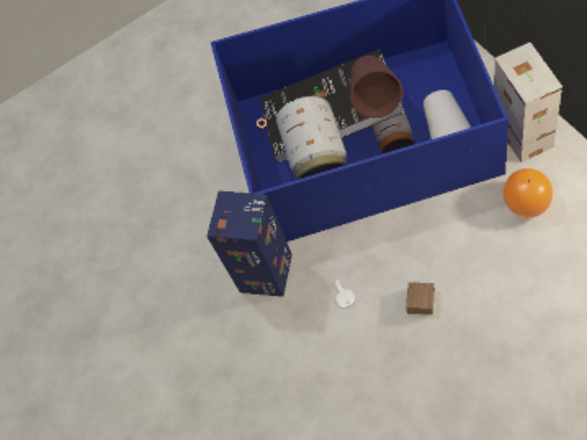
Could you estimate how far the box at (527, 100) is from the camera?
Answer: 4.5 ft
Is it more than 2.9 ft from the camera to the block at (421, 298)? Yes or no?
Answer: yes
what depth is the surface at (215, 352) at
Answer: 4.8 ft
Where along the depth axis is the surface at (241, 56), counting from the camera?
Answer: 5.1 ft
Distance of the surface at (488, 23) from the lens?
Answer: 6.9 ft
